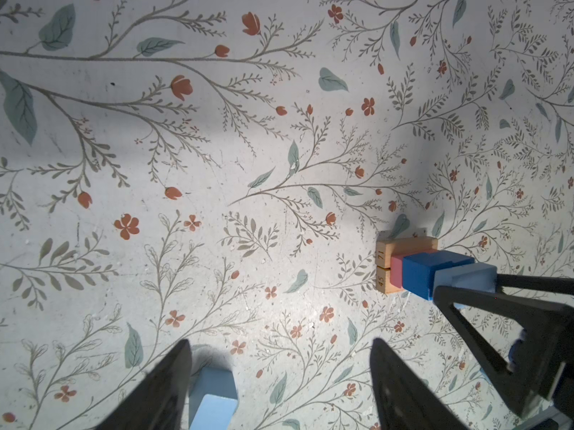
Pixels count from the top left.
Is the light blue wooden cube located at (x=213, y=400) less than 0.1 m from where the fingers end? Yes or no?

no

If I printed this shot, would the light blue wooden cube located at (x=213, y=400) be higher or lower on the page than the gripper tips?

lower

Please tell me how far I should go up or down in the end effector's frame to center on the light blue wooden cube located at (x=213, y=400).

down by 0.120 m

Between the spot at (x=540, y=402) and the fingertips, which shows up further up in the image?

the fingertips

